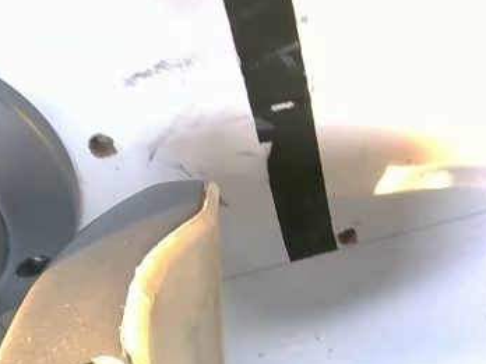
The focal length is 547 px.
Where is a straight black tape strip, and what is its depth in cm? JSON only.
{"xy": [276, 124], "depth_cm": 19.2}
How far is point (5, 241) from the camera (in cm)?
18.2
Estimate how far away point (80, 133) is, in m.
0.187
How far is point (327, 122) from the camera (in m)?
0.193
